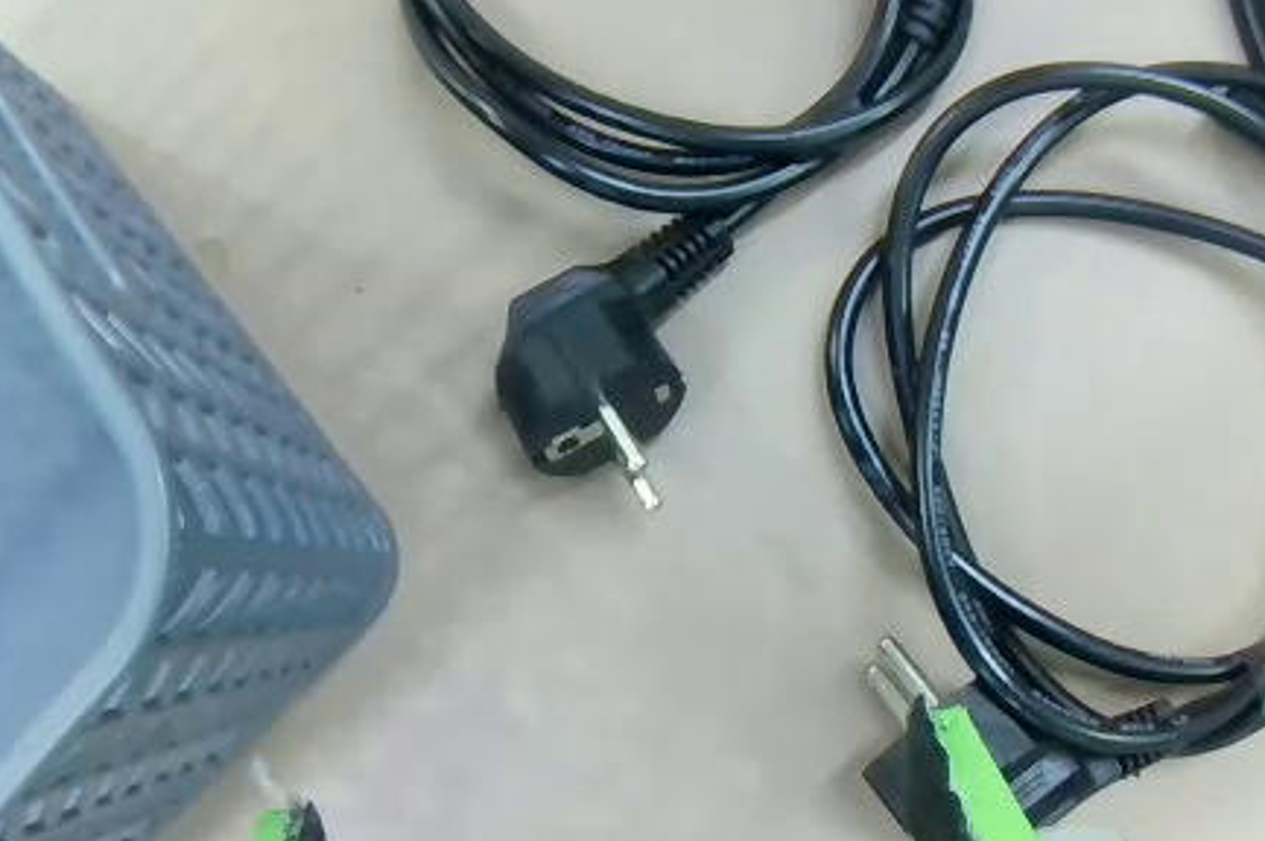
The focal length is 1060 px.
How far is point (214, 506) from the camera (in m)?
0.143
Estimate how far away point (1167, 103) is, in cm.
23.6
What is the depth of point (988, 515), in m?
0.234
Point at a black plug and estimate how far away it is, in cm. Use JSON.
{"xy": [585, 381], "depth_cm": 21.5}
